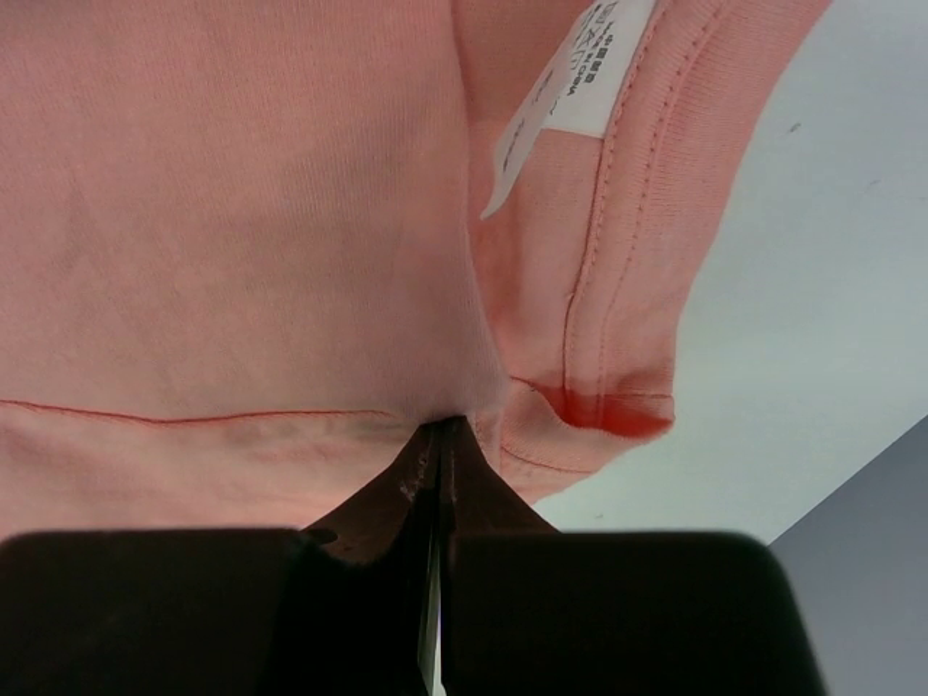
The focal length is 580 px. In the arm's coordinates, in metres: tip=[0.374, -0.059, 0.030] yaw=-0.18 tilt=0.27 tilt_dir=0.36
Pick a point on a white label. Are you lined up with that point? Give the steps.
White label: at (558, 87)
Spot straight below the gripper: (445, 422)
Gap right in the image ≈ 0.025 m
Gap up in the image ≈ 0.081 m
Image right, in the arm's axes = (cos(yaw), sin(yaw)) = (cos(-0.18), sin(-0.18)) = (0.984, -0.179)
Image up, in the arm's axes = (-sin(yaw), cos(yaw)) = (0.179, 0.984)
Move = gap right × image right + gap up × image up = 0.025 × (0.984, -0.179) + 0.081 × (0.179, 0.984) = (0.039, 0.075) m
Target = tip + move = (0.374, -0.059) + (0.039, 0.075) = (0.413, 0.016) m
Distance to move = √(0.039² + 0.075²) = 0.085 m
Lined up (within 0.02 m)? 0.085 ≥ 0.02, so no
